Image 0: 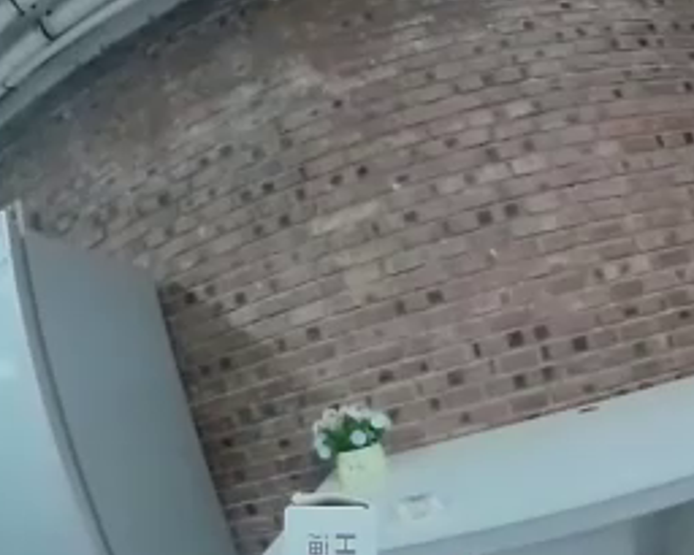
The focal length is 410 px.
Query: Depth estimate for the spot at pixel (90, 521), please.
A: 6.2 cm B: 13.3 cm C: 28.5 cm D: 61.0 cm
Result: D
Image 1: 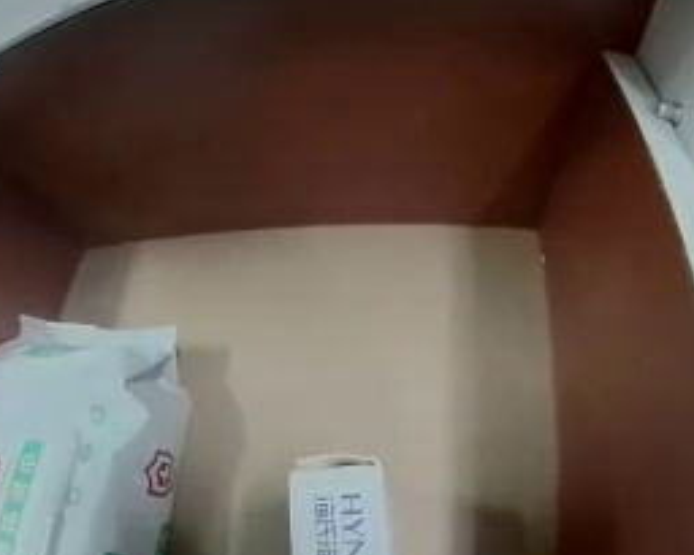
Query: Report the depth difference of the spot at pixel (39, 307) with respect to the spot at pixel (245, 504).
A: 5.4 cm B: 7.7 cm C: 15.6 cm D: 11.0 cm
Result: A
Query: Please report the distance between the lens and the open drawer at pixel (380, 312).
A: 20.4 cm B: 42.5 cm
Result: A
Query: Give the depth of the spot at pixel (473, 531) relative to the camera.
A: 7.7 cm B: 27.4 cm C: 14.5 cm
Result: C
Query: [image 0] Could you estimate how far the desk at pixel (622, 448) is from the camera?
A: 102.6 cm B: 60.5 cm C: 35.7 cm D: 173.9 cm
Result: B
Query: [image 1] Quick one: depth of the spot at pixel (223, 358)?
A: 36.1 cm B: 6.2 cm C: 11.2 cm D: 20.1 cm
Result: D
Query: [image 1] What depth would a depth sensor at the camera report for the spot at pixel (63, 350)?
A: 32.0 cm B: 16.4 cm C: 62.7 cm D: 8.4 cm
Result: B
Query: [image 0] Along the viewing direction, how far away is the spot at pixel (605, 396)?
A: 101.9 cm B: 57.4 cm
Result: A
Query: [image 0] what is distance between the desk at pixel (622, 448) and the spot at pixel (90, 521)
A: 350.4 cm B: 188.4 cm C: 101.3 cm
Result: C
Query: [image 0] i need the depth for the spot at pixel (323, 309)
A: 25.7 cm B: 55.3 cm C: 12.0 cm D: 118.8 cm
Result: D
